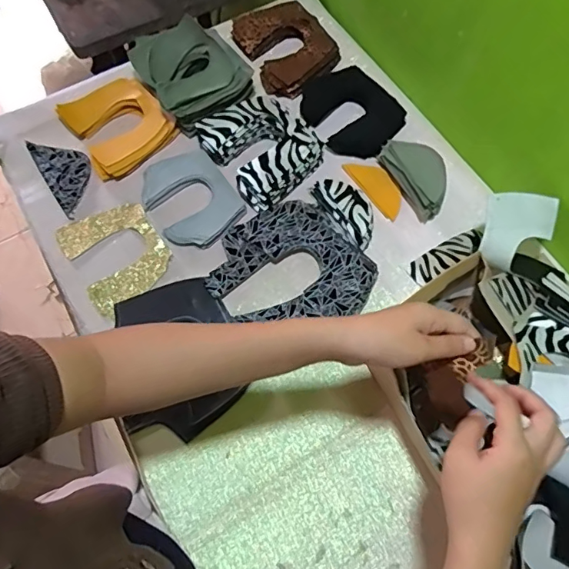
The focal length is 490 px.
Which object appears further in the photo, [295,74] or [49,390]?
[295,74]

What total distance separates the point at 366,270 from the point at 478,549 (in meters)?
0.358

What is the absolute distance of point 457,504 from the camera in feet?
1.131

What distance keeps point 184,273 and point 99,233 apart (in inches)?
5.77

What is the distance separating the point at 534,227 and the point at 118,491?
0.526 metres

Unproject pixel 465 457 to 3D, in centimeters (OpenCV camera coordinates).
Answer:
(13.2, 12.6, 35.6)

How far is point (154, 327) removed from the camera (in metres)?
0.394

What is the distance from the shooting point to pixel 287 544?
0.529 meters

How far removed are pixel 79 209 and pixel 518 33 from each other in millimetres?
613

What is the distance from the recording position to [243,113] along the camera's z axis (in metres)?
0.727

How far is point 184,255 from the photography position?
67.1cm

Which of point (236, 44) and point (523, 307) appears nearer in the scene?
point (523, 307)

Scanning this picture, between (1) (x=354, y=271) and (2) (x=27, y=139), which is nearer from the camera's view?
(1) (x=354, y=271)

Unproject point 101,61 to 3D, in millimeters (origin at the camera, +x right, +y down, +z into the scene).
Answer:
(-328, -400, 872)

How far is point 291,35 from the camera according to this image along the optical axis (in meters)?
0.816

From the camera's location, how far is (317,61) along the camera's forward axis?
0.783m

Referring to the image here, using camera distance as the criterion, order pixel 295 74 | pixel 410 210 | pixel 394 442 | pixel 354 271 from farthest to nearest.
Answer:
pixel 295 74
pixel 410 210
pixel 354 271
pixel 394 442

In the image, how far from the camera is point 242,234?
0.660 metres

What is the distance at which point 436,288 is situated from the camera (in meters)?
0.547

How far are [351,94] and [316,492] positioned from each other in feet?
1.886

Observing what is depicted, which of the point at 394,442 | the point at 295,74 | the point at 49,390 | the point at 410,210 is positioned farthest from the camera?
the point at 295,74

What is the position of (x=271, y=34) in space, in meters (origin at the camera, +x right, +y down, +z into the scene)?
(-0.021, -0.414, 0.808)
